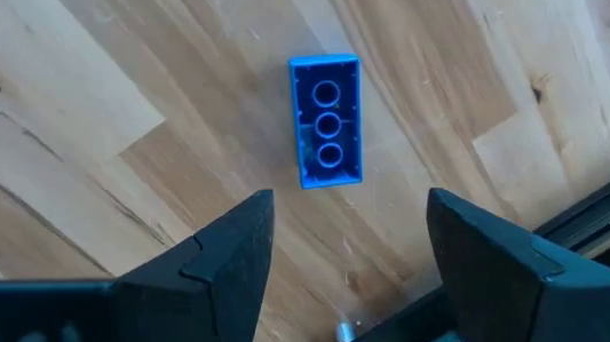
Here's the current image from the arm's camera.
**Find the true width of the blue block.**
34 millimetres

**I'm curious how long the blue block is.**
66 millimetres

